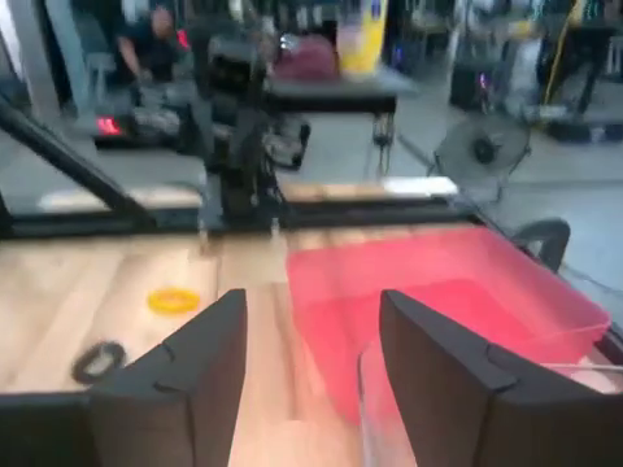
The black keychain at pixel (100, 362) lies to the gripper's left.
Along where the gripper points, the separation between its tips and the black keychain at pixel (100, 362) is 24.3 cm.
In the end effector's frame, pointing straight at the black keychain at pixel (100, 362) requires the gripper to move down.
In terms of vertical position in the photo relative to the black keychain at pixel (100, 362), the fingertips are further up.
